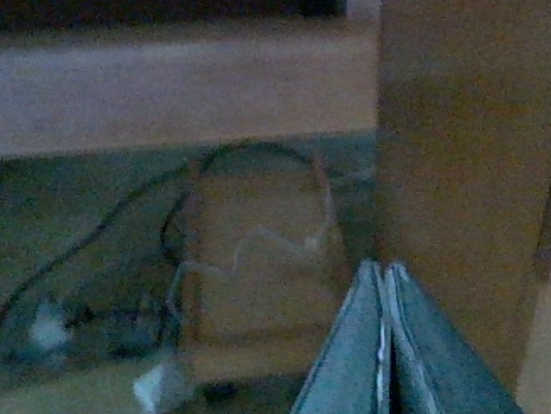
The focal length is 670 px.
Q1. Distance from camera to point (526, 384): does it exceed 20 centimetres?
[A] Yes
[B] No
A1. [A]

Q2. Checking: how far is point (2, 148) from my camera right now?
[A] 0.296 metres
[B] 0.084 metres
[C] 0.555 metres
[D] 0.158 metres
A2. [A]

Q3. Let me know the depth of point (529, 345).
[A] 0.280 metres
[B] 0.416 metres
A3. [B]

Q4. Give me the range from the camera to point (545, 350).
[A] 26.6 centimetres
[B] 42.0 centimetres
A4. [B]

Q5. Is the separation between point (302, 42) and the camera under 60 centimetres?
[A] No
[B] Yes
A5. [B]

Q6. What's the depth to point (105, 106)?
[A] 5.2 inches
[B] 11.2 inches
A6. [B]

